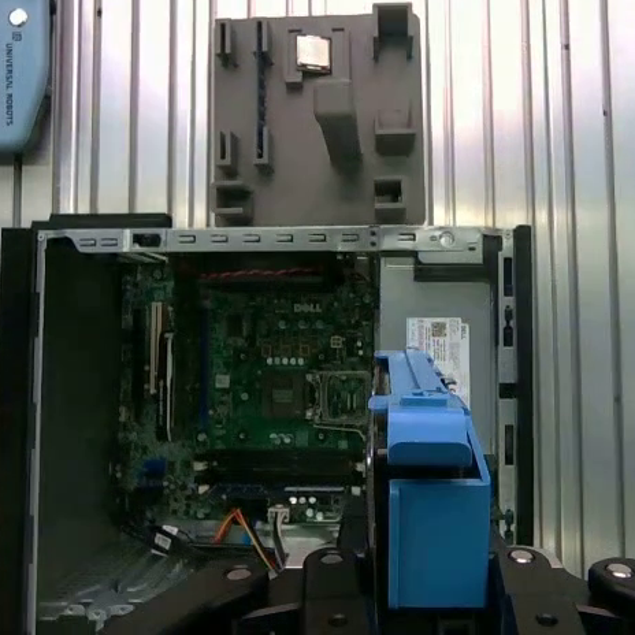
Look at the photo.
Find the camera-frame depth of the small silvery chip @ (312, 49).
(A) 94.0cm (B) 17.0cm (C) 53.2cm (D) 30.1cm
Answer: (C) 53.2cm
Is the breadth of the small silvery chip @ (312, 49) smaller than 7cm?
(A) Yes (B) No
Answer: (A) Yes
